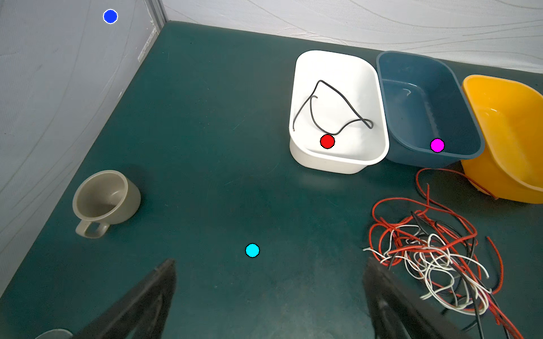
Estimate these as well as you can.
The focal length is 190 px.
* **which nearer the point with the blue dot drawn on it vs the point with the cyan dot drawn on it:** the point with the cyan dot drawn on it
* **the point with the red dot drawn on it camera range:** 15 in
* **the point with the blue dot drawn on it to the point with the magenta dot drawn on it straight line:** 28 in
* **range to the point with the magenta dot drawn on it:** 15 in
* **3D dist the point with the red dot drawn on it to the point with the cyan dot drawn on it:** 9 in
